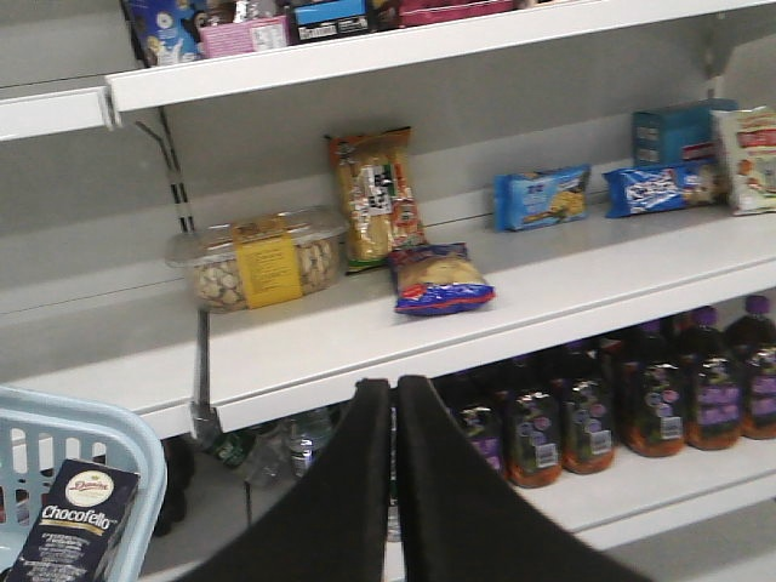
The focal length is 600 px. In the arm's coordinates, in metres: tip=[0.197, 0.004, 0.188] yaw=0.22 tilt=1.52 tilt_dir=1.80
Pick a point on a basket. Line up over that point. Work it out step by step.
Basket: pixel (46, 429)
Going straight down, the gripper lands: below the image
Offset right in the image ≈ -0.235 m
Offset up in the image ≈ 0.214 m
Image right, in the arm's axes = (cos(yaw), sin(yaw)) = (cos(0.22), sin(0.22)) = (0.976, 0.218)
Image up, in the arm's axes = (-sin(yaw), cos(yaw)) = (-0.218, 0.976)
Move = offset right × image right + offset up × image up = -0.235 × (0.976, 0.218) + 0.214 × (-0.218, 0.976) = (-0.276, 0.158) m
Target = tip + move = (0.197, 0.004) + (-0.276, 0.158) = (-0.079, 0.162) m
Distance to move = √((-0.276)² + 0.158²) = 0.318 m
Already lined up (within 0.02 m)? 0.318 ≥ 0.02, so no
